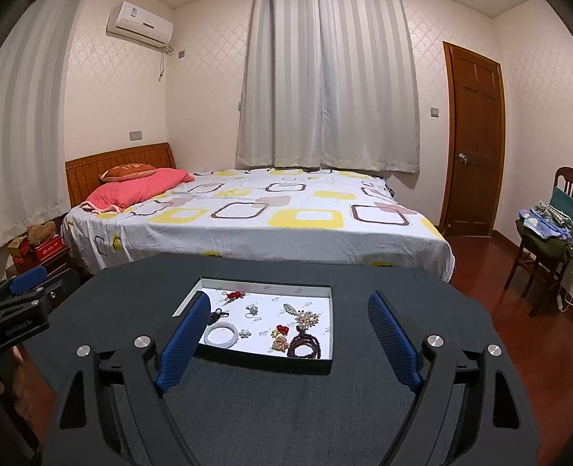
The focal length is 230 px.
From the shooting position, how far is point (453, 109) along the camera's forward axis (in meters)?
1.53

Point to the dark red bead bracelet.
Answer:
[305,346]

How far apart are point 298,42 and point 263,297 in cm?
214.2

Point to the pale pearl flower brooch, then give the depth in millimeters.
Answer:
(307, 319), 459 millimeters

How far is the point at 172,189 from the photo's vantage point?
1.57 meters

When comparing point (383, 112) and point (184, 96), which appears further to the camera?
point (184, 96)

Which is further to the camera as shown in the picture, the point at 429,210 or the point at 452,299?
the point at 429,210

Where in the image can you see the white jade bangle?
[221, 335]

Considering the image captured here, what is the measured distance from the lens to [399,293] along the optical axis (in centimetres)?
53.0

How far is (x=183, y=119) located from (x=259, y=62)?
39.72 inches

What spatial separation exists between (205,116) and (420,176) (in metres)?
2.21

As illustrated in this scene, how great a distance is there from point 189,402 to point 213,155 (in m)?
2.27

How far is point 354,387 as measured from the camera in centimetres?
30.2

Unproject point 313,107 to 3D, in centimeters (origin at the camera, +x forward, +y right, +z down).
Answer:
(177.3, 22.7, -108.0)

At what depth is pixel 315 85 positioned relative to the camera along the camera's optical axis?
168.0 cm

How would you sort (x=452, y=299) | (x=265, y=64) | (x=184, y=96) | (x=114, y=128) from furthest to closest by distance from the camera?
(x=184, y=96)
(x=265, y=64)
(x=114, y=128)
(x=452, y=299)

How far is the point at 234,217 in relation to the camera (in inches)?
34.95

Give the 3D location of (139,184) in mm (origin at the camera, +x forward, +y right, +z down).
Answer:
(1329, -1009, -331)

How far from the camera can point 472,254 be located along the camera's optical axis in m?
1.65

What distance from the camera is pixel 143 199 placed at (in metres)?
1.29

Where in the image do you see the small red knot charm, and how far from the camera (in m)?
[236, 295], 0.528 m
